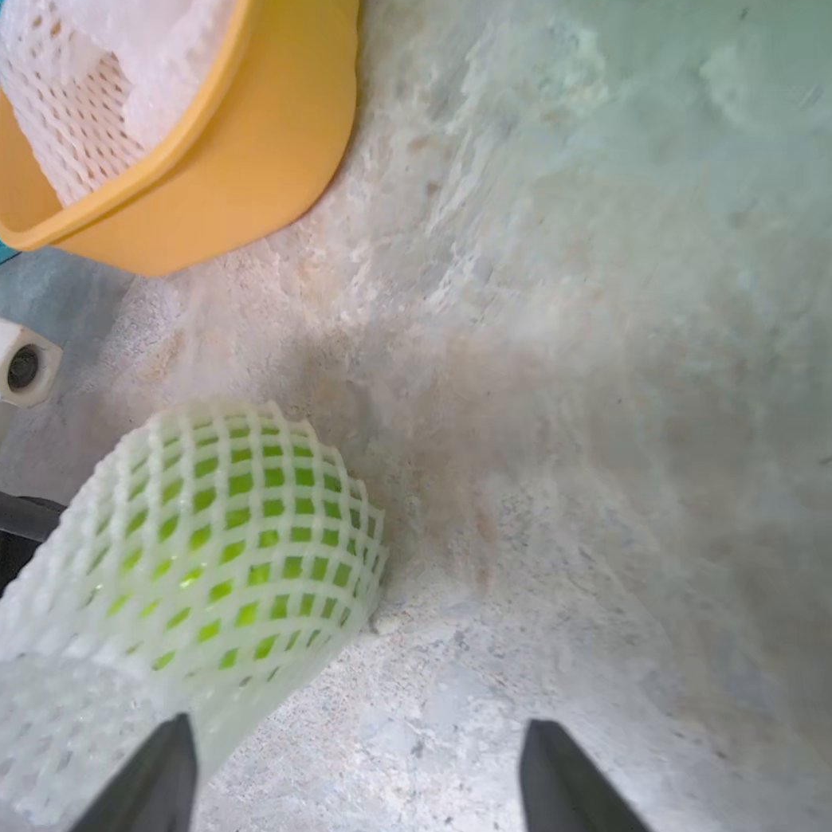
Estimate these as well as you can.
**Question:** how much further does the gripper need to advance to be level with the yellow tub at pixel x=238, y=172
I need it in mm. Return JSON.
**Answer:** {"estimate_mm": 129}

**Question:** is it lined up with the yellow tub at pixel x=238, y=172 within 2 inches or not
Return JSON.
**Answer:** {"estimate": false}

